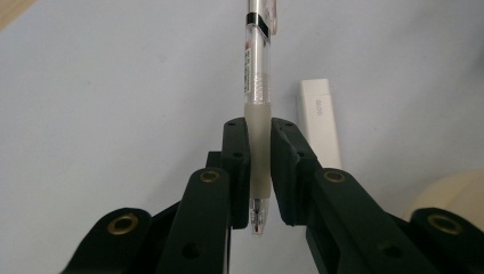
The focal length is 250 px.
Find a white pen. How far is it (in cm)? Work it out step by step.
Pixel: (260, 15)
Edge pixels: (245, 116), (271, 117)
Apparent size = √((271 − 245)² + (117 − 116)²) = 26 px
Real size ≈ 1.0 cm
Distance = focal length × real size ÷ apparent size = 250 × 1.0 ÷ 26 = 9.6 cm
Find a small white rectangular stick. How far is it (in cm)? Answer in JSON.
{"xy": [315, 103], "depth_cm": 15.9}
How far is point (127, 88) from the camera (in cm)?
19.7
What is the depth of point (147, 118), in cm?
18.8
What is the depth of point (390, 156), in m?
0.17
